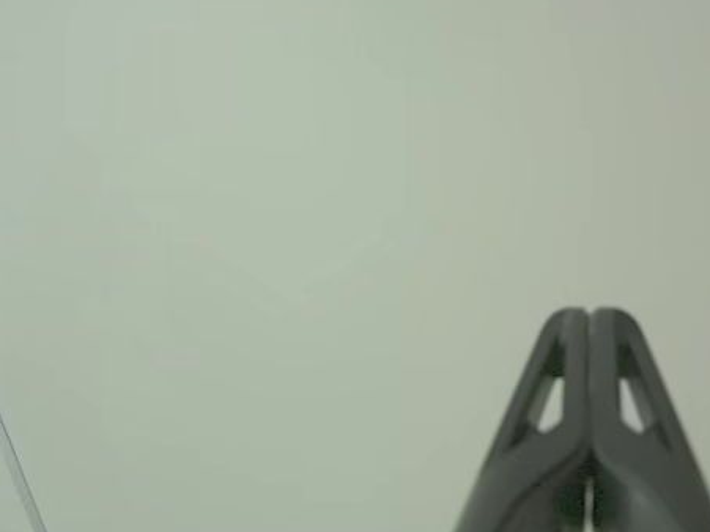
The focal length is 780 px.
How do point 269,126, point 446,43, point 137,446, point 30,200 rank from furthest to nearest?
point 137,446 → point 30,200 → point 269,126 → point 446,43

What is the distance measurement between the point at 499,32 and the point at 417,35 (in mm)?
72

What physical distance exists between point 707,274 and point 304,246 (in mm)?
408

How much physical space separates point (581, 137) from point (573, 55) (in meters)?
0.07

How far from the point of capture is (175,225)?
85.7 centimetres

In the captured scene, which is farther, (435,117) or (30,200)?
(30,200)

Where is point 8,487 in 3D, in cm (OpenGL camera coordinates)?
(-42.0, -28.0, -111.6)

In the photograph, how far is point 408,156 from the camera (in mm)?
751

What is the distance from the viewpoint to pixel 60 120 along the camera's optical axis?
83.5 centimetres

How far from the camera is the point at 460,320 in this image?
818mm

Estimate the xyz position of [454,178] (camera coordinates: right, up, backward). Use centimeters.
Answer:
(9.2, 8.4, -74.8)

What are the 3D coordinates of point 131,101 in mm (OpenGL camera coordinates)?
(-197, 151, -806)

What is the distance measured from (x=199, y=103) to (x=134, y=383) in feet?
1.16

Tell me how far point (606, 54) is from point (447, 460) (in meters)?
0.50

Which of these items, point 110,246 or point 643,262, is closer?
point 643,262

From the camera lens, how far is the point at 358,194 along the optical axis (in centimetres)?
78.5

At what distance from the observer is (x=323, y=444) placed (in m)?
0.95

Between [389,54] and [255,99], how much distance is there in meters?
0.14

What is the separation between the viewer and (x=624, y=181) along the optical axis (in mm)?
698

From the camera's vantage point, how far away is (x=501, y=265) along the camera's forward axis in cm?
77.6

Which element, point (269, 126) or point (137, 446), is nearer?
point (269, 126)

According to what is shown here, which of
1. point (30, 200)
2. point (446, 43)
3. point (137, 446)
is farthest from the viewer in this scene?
point (137, 446)

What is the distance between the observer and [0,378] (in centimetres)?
102.2
